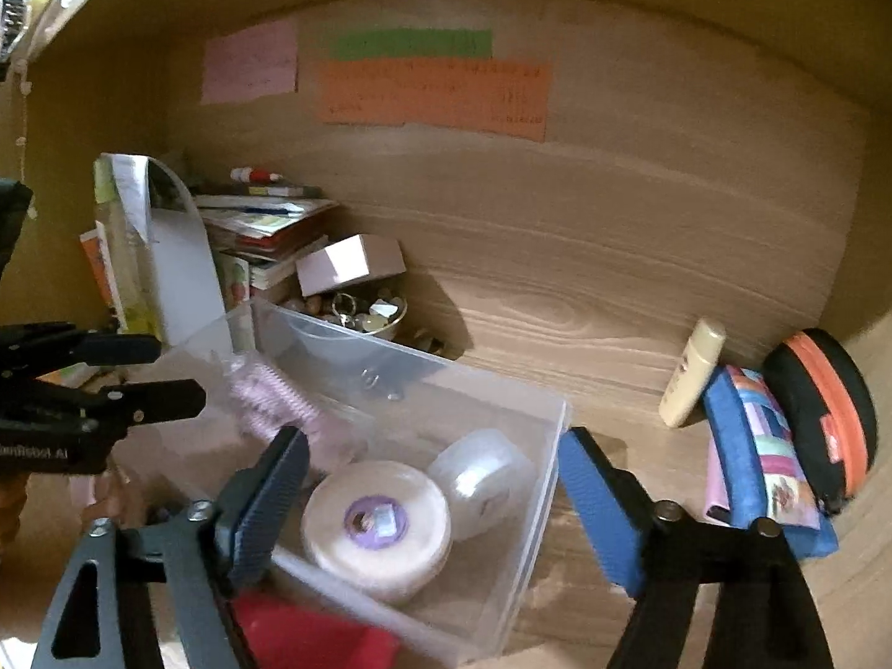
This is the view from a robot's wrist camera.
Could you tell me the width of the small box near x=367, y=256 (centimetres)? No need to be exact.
4
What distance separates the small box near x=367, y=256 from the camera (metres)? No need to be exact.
0.30
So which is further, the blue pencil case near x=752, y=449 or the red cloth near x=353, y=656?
blue pencil case
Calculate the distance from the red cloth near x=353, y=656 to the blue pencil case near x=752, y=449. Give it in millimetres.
275
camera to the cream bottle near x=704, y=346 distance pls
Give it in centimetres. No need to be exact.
25
